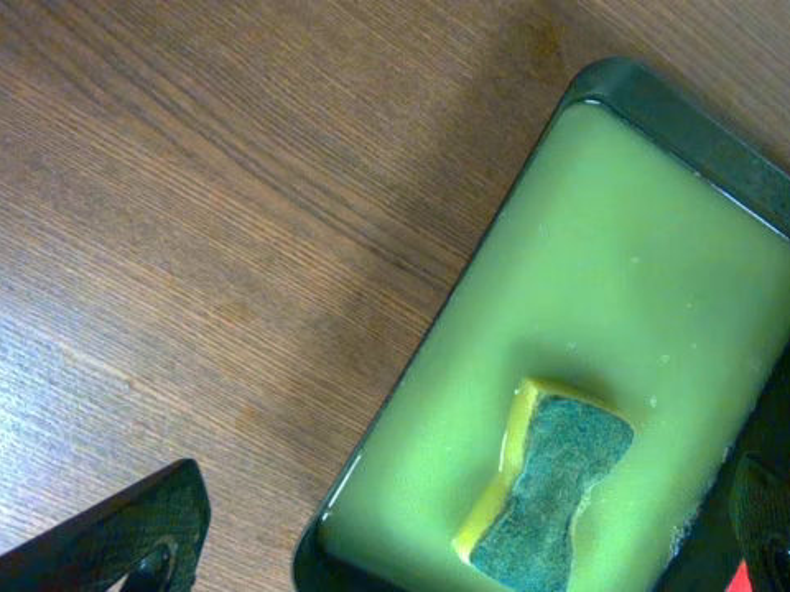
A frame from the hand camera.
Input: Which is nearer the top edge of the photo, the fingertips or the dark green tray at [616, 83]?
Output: The dark green tray at [616, 83].
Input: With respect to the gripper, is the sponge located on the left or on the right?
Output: Right.
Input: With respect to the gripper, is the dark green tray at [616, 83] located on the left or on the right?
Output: Right.
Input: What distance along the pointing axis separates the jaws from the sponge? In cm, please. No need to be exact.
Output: 12 cm.
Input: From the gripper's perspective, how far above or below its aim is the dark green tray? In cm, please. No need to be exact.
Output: Up: 5 cm.
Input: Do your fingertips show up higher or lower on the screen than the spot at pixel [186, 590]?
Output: Higher.
